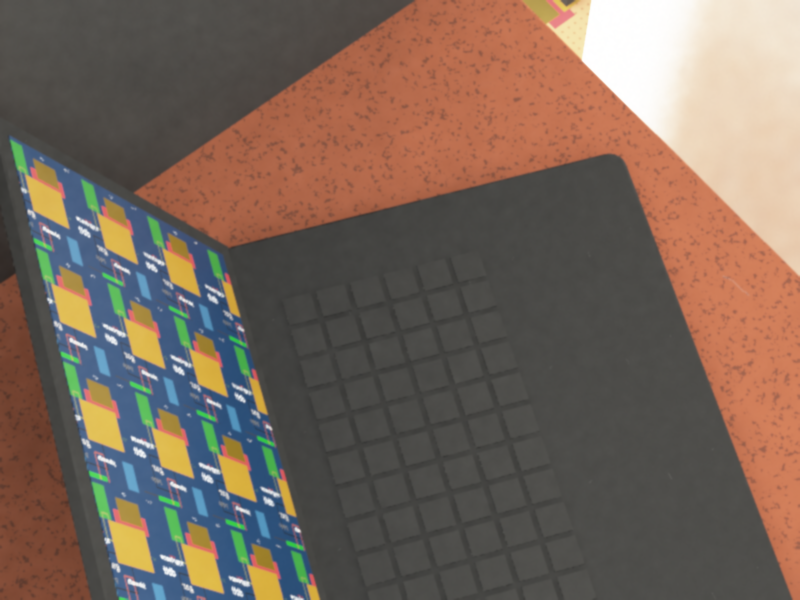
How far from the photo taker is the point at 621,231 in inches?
45.73

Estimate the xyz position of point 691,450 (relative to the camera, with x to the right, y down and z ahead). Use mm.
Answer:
(153, 79, 1105)

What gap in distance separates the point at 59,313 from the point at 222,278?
7.57 inches

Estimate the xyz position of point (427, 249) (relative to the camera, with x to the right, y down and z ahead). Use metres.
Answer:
(0.015, -0.028, 1.156)

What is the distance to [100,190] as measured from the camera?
1.041 m

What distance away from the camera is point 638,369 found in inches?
44.30

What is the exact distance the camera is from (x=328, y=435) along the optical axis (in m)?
1.106

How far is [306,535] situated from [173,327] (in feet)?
0.424

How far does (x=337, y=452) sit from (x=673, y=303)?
7.91 inches

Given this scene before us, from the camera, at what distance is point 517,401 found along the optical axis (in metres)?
1.115

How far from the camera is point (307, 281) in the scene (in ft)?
3.761

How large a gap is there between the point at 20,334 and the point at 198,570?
0.799ft

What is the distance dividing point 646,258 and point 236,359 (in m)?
0.233

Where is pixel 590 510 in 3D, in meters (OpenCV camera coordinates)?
(0.098, 0.109, 1.090)

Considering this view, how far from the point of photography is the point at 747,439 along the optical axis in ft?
3.678

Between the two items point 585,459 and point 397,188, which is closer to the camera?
point 585,459

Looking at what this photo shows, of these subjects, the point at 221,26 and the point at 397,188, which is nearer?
the point at 221,26

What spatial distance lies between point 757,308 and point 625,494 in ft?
0.454

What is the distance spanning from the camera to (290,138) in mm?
1199

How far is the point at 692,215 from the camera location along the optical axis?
1180 mm
